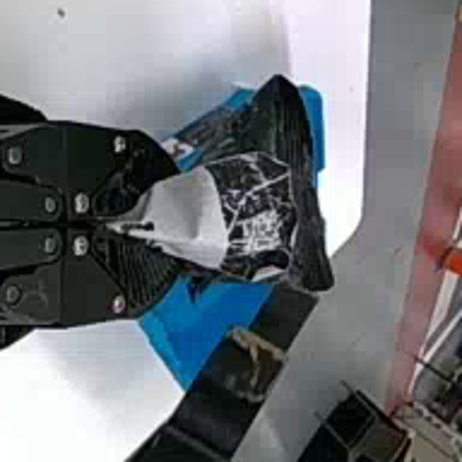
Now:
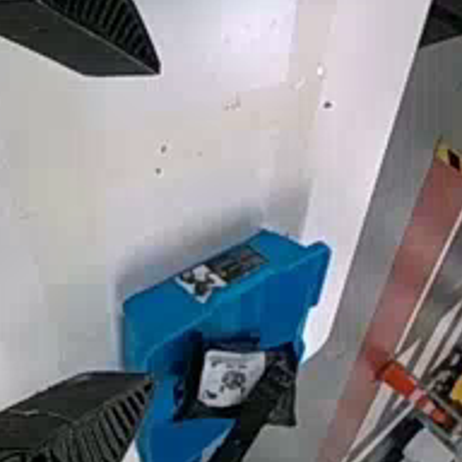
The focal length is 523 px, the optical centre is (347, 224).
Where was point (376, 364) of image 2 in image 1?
[436, 253]
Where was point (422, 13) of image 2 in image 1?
out of view
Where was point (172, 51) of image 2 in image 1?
out of view
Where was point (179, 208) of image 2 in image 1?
[112, 66]
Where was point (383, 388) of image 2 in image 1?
[448, 276]
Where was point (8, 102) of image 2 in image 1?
out of view
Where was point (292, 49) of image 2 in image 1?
out of view
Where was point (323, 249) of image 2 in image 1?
[309, 93]
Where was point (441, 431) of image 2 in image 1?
out of view
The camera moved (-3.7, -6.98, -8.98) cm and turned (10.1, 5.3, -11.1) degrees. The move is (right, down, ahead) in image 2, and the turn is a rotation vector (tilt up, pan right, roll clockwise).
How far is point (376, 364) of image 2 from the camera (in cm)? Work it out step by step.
Same point in image 1: (436, 253)
Lens distortion: small
Without the rotation = (436, 253) rotated by (-10.1, -5.3, 11.1) degrees = (372, 358)
Disparity in y = 358 - 364 = -6 px, too small to triangulate
Estimated depth ~ 494.5 cm
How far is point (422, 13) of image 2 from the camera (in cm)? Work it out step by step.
Same point in image 1: out of view, so can't triangulate
Estimated depth ~ 57.7 cm
